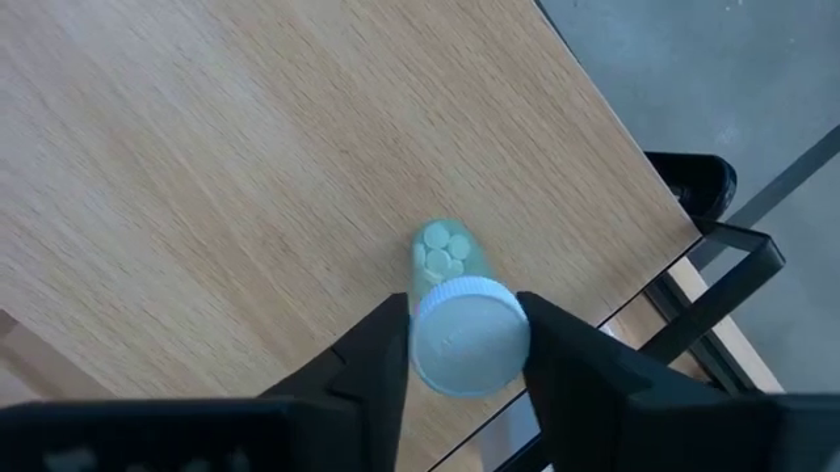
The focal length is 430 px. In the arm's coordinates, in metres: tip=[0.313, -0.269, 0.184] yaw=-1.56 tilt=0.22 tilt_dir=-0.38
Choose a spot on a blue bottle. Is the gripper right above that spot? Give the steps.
Blue bottle: at (469, 344)
Spot straight below the gripper: (470, 308)
Offset right in the image ≈ -0.004 m
Offset up in the image ≈ 0.000 m
Image right, in the arm's axes = (cos(yaw), sin(yaw)) = (cos(-1.56), sin(-1.56)) = (0.011, -1.000)
Image up, in the arm's axes = (-sin(yaw), cos(yaw)) = (1.000, 0.011)
Move = offset right · image right + offset up · image up = -0.004 · (0.011, -1.000) + 0.000 · (1.000, 0.011) = (0.000, 0.004) m
Goal = tip + move = (0.313, -0.269) + (0.000, 0.004) = (0.313, -0.265) m
Distance to move = √(0.000² + 0.004²) = 0.004 m
Lined up (within 0.02 m)? 0.004 < 0.02, so yes
